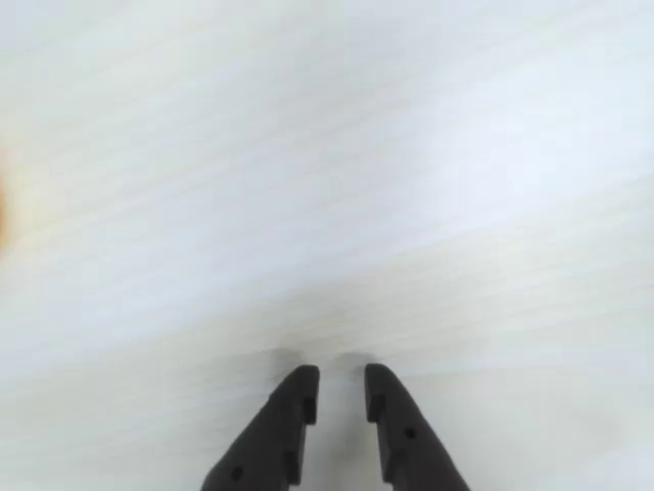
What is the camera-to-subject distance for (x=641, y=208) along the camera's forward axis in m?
0.104

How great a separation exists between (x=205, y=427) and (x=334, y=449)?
1.82 inches

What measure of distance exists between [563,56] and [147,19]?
5.51 inches

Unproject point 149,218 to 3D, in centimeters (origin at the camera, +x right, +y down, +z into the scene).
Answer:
(-5.5, -1.9, 13.1)

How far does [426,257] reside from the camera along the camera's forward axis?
0.374ft

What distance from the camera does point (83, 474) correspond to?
0.136 metres

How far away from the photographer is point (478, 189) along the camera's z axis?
0.365 feet

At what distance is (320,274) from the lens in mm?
120

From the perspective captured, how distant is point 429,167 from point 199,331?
0.316 feet

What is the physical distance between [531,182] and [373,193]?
0.047 meters

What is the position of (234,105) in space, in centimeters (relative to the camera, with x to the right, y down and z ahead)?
(-2.2, -5.7, 12.5)

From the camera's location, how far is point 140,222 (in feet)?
0.430

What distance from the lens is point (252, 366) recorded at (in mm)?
124

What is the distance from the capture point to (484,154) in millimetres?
111

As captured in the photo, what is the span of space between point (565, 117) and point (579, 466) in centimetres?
10.6

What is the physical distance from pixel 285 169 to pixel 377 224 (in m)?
0.037

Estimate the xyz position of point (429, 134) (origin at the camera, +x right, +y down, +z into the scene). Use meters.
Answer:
(0.042, -0.043, 0.113)

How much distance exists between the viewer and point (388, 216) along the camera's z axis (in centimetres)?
11.6
